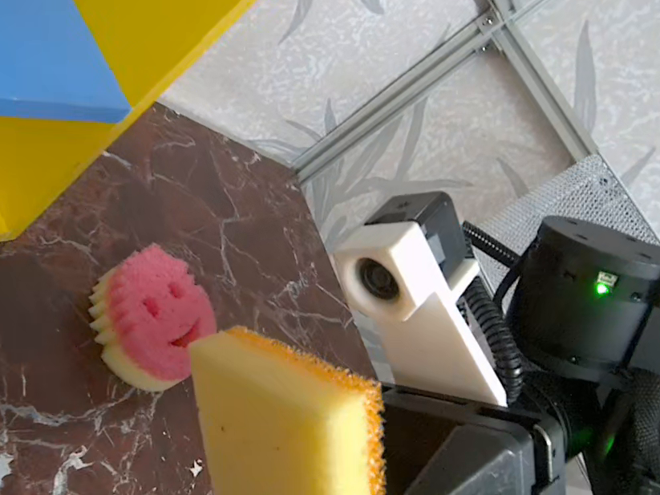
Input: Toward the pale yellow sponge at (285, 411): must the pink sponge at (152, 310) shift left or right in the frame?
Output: Right
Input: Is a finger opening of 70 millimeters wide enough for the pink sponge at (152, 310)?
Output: No
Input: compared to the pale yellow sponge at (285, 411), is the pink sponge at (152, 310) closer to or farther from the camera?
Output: Farther
